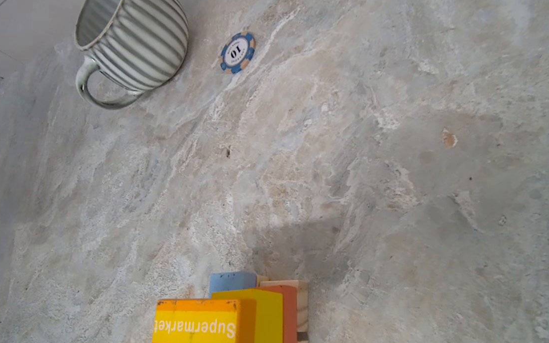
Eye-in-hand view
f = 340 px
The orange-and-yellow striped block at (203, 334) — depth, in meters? roughly 0.159 m
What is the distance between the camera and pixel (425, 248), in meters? roughly 0.184 m
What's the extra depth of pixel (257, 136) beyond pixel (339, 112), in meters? roughly 0.039 m
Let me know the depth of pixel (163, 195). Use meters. roughly 0.330 m
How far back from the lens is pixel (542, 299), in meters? roughly 0.146 m
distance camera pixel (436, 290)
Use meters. roughly 0.173 m
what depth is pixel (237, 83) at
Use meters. roughly 0.323 m
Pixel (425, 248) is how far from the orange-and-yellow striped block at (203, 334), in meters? roughly 0.127 m
